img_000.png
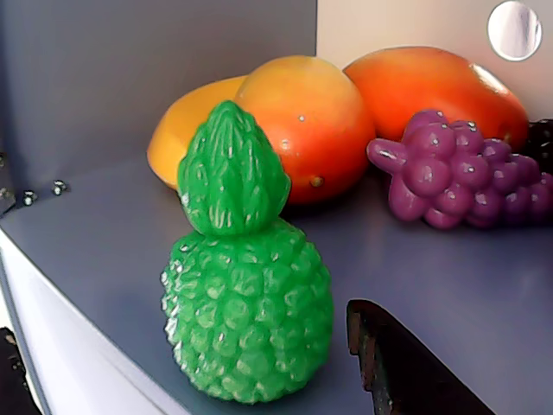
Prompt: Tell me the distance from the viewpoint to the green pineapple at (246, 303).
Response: I'd say 12.4 centimeters.

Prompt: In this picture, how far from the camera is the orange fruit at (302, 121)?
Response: Roughly 21.7 centimeters.

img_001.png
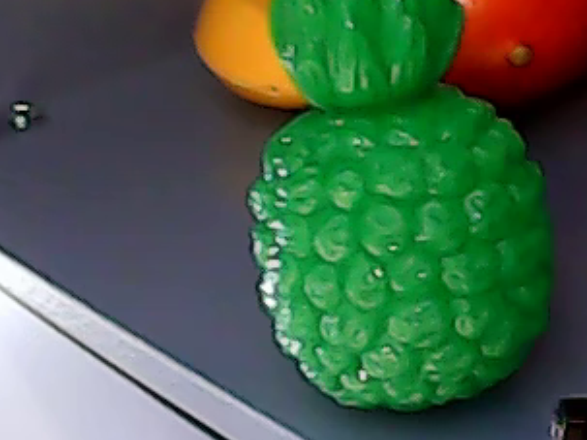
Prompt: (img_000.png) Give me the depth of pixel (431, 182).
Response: Somewhere near 21.1 centimeters.

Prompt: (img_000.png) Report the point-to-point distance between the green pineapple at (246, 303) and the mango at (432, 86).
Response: Straight line: 17.5 centimeters.

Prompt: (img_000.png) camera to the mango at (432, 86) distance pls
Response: About 26.2 centimeters.

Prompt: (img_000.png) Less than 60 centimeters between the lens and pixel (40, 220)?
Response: yep

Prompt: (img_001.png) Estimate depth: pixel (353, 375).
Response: Roughly 17.7 centimeters.

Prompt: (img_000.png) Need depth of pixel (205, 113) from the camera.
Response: Somewhere near 26.4 centimeters.

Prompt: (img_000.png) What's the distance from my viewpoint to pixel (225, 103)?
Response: Roughly 12.9 centimeters from the viewpoint.

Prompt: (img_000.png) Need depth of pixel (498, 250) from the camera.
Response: Approximately 22.1 centimeters.

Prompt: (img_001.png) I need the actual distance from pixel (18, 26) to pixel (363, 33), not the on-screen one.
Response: Just about 18.0 centimeters.

